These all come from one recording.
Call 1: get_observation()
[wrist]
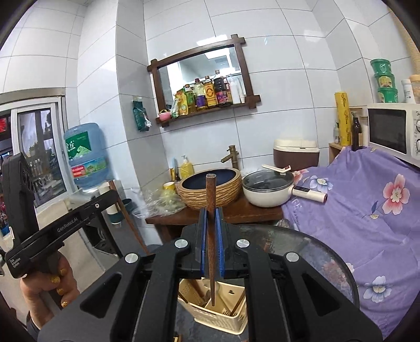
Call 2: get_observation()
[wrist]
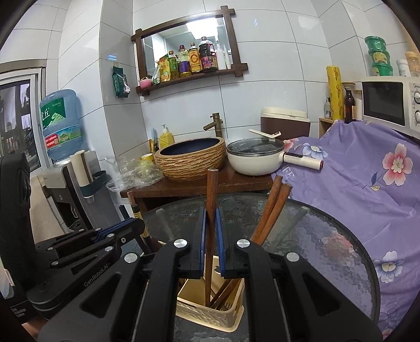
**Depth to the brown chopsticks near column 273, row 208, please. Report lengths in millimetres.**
Around 135 mm.

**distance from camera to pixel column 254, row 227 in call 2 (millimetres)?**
Around 428 mm.

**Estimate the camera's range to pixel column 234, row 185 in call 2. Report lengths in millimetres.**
Around 683 mm.

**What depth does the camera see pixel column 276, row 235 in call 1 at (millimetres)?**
Around 569 mm.

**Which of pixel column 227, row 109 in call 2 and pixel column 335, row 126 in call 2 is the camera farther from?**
Pixel column 227, row 109 in call 2.

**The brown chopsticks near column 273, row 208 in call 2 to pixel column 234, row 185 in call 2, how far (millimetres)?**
Around 551 mm.

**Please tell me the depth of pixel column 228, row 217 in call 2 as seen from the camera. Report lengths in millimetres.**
Around 496 mm.

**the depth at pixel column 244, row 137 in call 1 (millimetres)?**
Around 1112 mm.

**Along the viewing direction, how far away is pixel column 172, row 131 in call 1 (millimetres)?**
Around 1220 mm.

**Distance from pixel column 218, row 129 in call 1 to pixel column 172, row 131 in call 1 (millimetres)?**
Around 364 mm.

